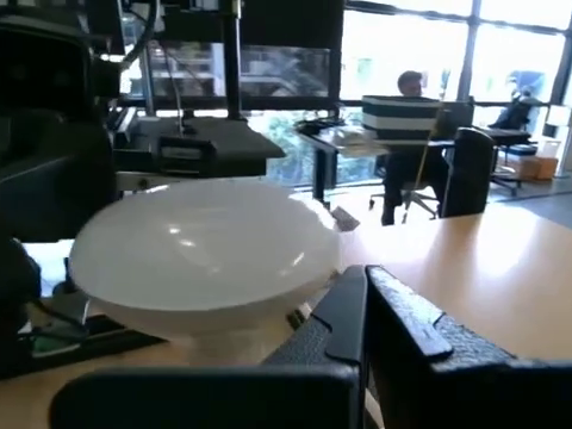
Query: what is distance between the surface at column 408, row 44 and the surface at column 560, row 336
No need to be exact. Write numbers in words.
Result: three thousand three hundred sixty-one millimetres
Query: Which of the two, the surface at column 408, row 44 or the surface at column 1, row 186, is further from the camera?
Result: the surface at column 408, row 44
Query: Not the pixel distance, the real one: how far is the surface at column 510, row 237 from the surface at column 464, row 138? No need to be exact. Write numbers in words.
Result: three hundred forty-six millimetres
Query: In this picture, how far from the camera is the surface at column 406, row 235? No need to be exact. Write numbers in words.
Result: nine hundred twenty millimetres
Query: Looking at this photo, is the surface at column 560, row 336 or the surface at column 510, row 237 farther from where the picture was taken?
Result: the surface at column 510, row 237
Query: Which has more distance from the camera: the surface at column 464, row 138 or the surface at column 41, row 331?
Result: the surface at column 464, row 138
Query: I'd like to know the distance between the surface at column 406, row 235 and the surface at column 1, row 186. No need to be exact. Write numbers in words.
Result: eight hundred sixty-nine millimetres
